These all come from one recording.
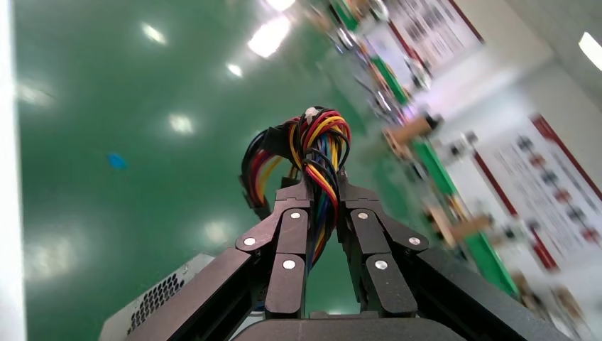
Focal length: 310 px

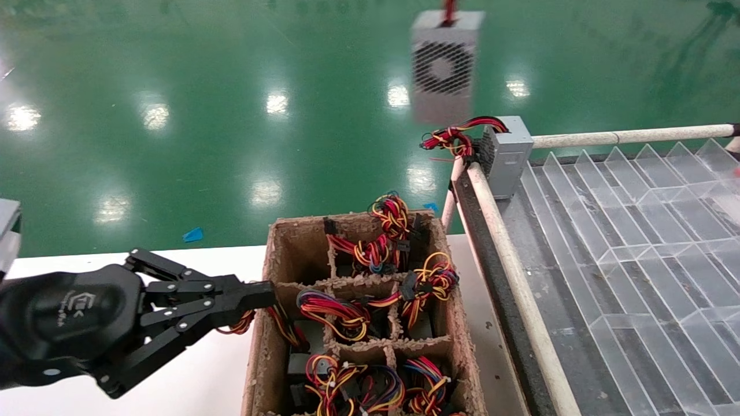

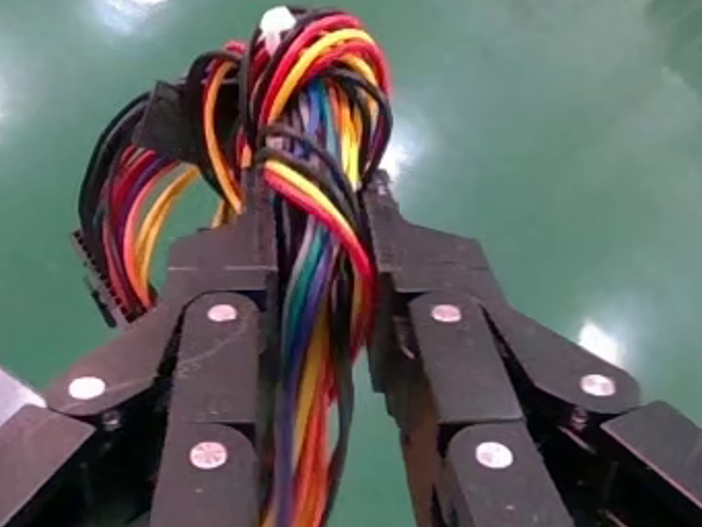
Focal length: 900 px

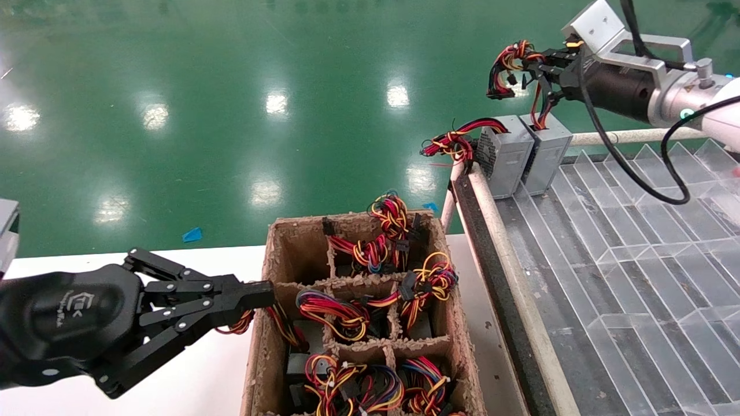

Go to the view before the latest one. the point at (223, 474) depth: 0.09m
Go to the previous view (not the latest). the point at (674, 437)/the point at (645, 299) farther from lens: The point at (645, 299)
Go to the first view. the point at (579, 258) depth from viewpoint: 4.75m
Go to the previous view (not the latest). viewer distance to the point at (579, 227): 2.60m
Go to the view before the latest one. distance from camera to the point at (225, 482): 0.09m
